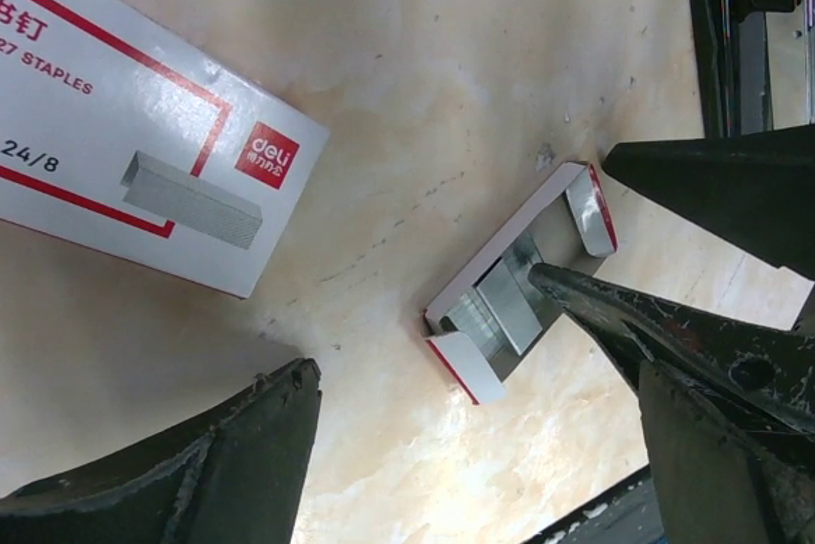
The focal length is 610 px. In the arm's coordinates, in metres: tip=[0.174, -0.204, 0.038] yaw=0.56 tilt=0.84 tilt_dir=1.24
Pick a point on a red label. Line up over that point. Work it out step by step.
Red label: pixel (271, 150)
Spot straight below the gripper: (405, 335)
Gap right in the picture ≈ -0.039 m
Gap up in the picture ≈ 0.056 m
Picture right, in the arm's axes = (cos(yaw), sin(yaw)) = (cos(0.56), sin(0.56)) = (0.847, 0.531)
Picture up, in the arm's axes = (-sin(yaw), cos(yaw)) = (-0.531, 0.847)
Move = gap right × picture right + gap up × picture up = -0.039 × (0.847, 0.531) + 0.056 × (-0.531, 0.847) = (-0.063, 0.027) m
Target = tip + move = (0.174, -0.204) + (-0.063, 0.027) = (0.111, -0.177) m
Distance to move = √((-0.063)² + 0.027²) = 0.069 m
Already lined up (within 0.02 m)? 0.069 ≥ 0.02, so no
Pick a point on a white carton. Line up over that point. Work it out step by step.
White carton: pixel (60, 119)
Spot straight below the gripper: (405, 335)
Gap right in the picture ≈ -0.072 m
Gap up in the picture ≈ 0.064 m
Picture right, in the arm's axes = (cos(yaw), sin(yaw)) = (cos(0.56), sin(0.56)) = (0.847, 0.531)
Picture up, in the arm's axes = (-sin(yaw), cos(yaw)) = (-0.531, 0.847)
Move = gap right × picture right + gap up × picture up = -0.072 × (0.847, 0.531) + 0.064 × (-0.531, 0.847) = (-0.095, 0.016) m
Target = tip + move = (0.174, -0.204) + (-0.095, 0.016) = (0.079, -0.188) m
Distance to move = √((-0.095)² + 0.016²) = 0.096 m
Already lined up (within 0.02 m)? 0.096 ≥ 0.02, so no
